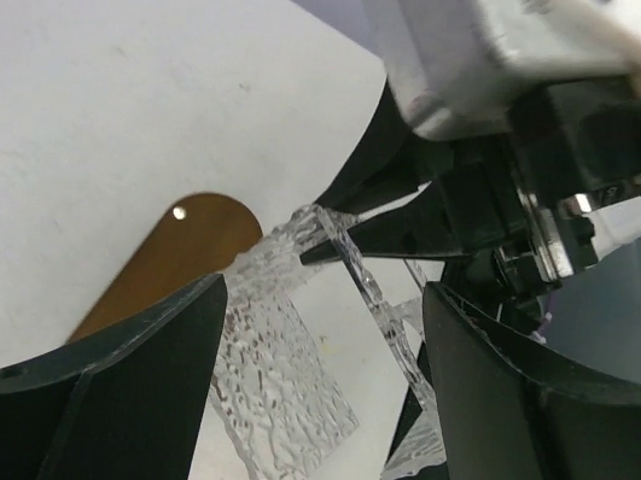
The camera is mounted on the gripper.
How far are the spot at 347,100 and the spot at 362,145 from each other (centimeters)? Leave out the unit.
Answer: 48.1
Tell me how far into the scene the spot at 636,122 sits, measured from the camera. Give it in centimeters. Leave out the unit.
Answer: 6.6
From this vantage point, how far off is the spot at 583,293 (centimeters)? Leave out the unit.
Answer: 64.6
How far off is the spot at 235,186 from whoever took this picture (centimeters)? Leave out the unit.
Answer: 51.9
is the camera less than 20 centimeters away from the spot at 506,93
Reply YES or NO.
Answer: YES.
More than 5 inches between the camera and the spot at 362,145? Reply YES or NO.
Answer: YES.
